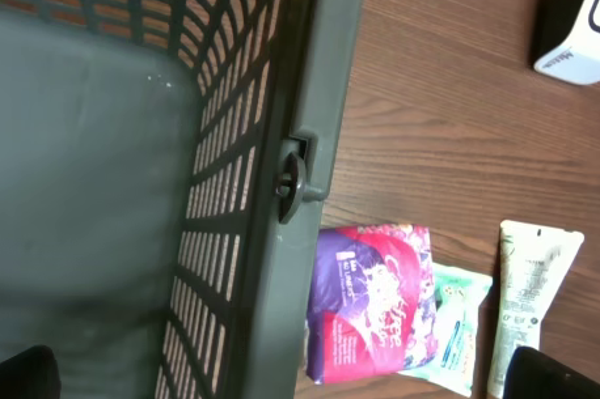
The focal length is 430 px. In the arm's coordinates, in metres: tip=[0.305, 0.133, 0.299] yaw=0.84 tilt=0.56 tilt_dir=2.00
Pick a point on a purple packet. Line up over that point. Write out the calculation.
Purple packet: pixel (367, 296)
Spot straight below the gripper: (239, 330)
Offset right in the image ≈ 0.145 m
Offset up in the image ≈ -0.018 m (measured parallel to the ground, though from here the point appears above the landing spot)
Image right, in the arm's axes = (cos(yaw), sin(yaw)) = (cos(0.84), sin(0.84)) = (0.667, 0.745)
Image up, in the arm's axes = (-sin(yaw), cos(yaw)) = (-0.745, 0.667)
Move = offset right × image right + offset up × image up = 0.145 × (0.667, 0.745) + (-0.018) × (-0.745, 0.667) = (0.110, 0.096) m
Goal = tip + move = (0.305, 0.133) + (0.110, 0.096) = (0.415, 0.229) m
Length of the move = √(0.110² + 0.096²) = 0.146 m
Lined up already (within 0.02 m)? 0.146 ≥ 0.02, so no
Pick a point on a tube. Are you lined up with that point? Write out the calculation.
Tube: pixel (528, 305)
Spot straight below the gripper: (239, 330)
Offset right in the image ≈ 0.334 m
Offset up in the image ≈ -0.035 m (measured parallel to the ground, though from here the point appears above the landing spot)
Image right, in the arm's axes = (cos(yaw), sin(yaw)) = (cos(0.84), sin(0.84)) = (0.667, 0.745)
Image up, in the arm's axes = (-sin(yaw), cos(yaw)) = (-0.745, 0.667)
Move = offset right × image right + offset up × image up = 0.334 × (0.667, 0.745) + (-0.035) × (-0.745, 0.667) = (0.249, 0.225) m
Goal = tip + move = (0.305, 0.133) + (0.249, 0.225) = (0.554, 0.358) m
Length of the move = √(0.249² + 0.225²) = 0.336 m
Lined up (within 0.02 m)? 0.336 ≥ 0.02, so no
